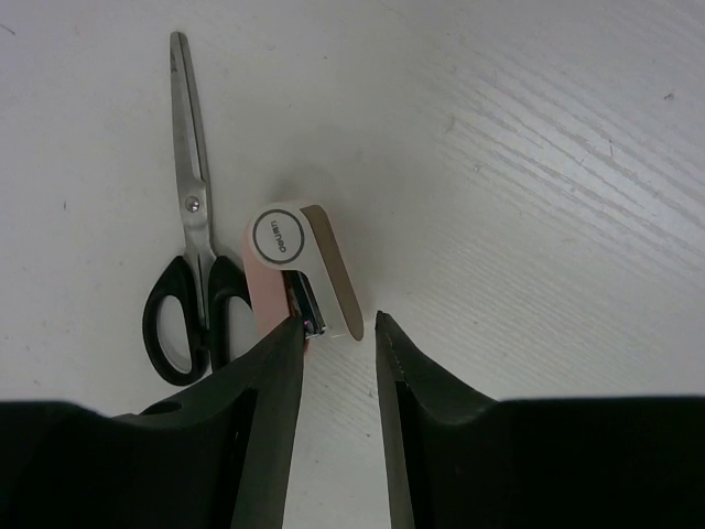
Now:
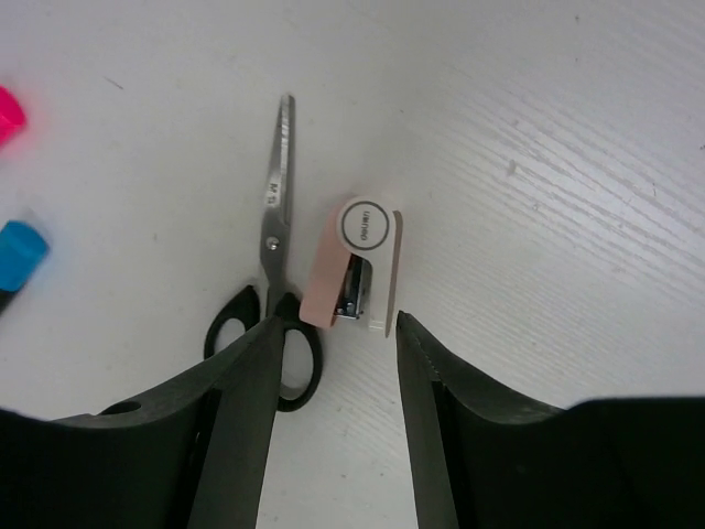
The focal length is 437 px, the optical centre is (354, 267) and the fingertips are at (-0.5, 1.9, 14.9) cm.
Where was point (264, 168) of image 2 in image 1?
[170, 122]
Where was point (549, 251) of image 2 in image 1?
[492, 219]
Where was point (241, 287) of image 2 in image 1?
[170, 259]
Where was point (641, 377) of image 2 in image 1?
[592, 359]
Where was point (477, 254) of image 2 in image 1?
[413, 222]
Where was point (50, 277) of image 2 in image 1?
out of view
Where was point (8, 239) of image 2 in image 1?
out of view
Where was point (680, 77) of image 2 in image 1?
[642, 12]
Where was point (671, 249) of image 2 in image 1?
[628, 216]
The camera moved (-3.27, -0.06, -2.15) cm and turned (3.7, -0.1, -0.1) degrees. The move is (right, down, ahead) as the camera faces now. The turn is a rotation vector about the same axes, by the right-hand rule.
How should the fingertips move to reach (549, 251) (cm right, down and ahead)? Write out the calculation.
Match in image 1: (492, 219)
Lens distortion: small
Corrected for the turn = (492, 219) rotated by (-3.7, 0.1, 0.1) degrees = (492, 248)
Shift in x = 492 - 549 = -57 px
Pixels from centre = 492 - 354 = 138 px
Depth = (focal length · move right - pixels from centre · move ahead) / shift = (437 · (-3.27) - 138 · (-2.15)) / (-57) = (-1428.99 - (-296.7)) / (-57) = -1132.29 / (-57) = 19.9 cm
Right of the camera = (x - centre x) · depth / focal length = (549 - 354) · 19.9 / 437 = 8.9 cm
Down from the camera = (y - centre y) · depth / focal length = (251 - 267) · 19.9 / 437 = -0.7 cm
From the fingertips = (right, down, depth) - fingertips = (8.9, -0.7, 19.9) - (-0.5, 1.9, 14.9) = (9.4, -2.6, 5.0) cm
If I closed now, would that point be between the fingertips? no
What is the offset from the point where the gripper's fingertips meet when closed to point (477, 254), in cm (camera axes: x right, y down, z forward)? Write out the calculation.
Match in image 1: (413, 222)
Lens distortion: small
Corrected for the turn = (413, 222) rotated by (-3.7, 0.1, 0.1) degrees = (414, 250)
Shift in x = 414 - 477 = -63 px
Pixels from centre = 414 - 354 = 60 px
Depth = (focal length · move right - pixels from centre · move ahead) / shift = (437 · (-3.27) - 60 · (-2.15)) / (-63) = (-1428.99 - (-129)) / (-63) = -1299.99 / (-63) = 20.6 cm
Right of the camera = (x - centre x) · depth / focal length = (477 - 354) · 20.6 / 437 = 5.8 cm
Down from the camera = (y - centre y) · depth / focal length = (254 - 267) · 20.6 / 437 = -0.6 cm
From the fingertips = (right, down, depth) - fingertips = (5.8, -0.6, 20.6) - (-0.5, 1.9, 14.9) = (6.3, -2.5, 5.7) cm
If I closed now, would that point be between the fingertips? no
